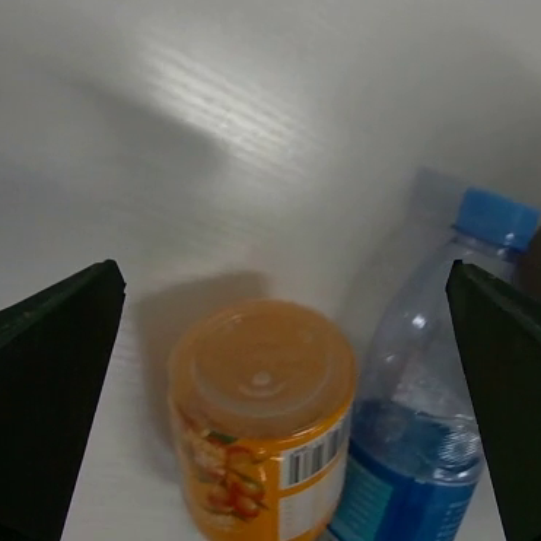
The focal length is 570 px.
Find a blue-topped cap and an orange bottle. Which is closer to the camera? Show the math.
Blue-topped cap: at (489, 218), depth ≈ 22.8 cm
Orange bottle: at (263, 374), depth ≈ 18.5 cm
Depths: 18.5 < 22.8
Closer: orange bottle
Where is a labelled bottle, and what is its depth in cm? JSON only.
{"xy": [414, 446], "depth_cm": 23.3}
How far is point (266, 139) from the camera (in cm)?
21.9
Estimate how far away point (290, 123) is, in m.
0.222
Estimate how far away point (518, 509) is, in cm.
10.3
